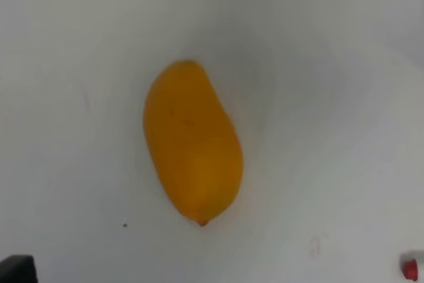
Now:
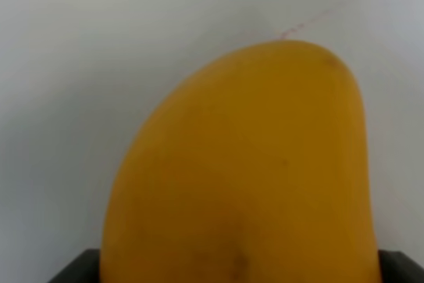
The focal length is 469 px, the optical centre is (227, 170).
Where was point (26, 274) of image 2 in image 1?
[127, 160]
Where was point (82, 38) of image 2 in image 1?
[131, 80]
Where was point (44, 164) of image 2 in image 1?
[127, 122]
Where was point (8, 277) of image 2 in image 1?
[121, 163]
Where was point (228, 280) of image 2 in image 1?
[178, 109]
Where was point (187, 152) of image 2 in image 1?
[164, 87]
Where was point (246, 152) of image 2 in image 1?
[178, 82]
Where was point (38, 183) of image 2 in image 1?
[126, 129]
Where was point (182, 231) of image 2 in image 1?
[166, 103]
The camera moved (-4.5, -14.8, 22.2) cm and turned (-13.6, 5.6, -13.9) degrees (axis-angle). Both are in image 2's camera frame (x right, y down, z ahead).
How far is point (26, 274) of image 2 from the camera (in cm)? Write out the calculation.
Same point in image 1: (127, 160)
Lens distortion: small
With the camera's turn undone = (127, 160) rotated by (13.6, -5.6, 13.9) degrees = (93, 13)
Disparity in y = 13 - 274 = -261 px
Pixels from centre = 13 - 170 = -157 px
Depth = (focal length × move down - pixels from centre × move ahead) / disparity = (469 × (-14.8) - (-157) × 22.2) / (-261) = (-6941.2 - (-3485.4)) / (-261) = -3455.8 / (-261) = 13.2 cm
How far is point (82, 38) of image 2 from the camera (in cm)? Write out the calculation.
Same point in image 1: (131, 80)
Lens distortion: small
With the camera's turn undone = (131, 80) rotated by (13.6, -5.6, 13.9) degrees = (114, -76)
Disparity in y = -76 - 38 = -114 px
Pixels from centre = -76 - 170 = -246 px
Depth = (focal length × move down - pixels from centre × move ahead) / disparity = (469 × (-14.8) - (-246) × 22.2) / (-114) = (-6941.2 - (-5461.2)) / (-114) = -1480 / (-114) = 13.0 cm
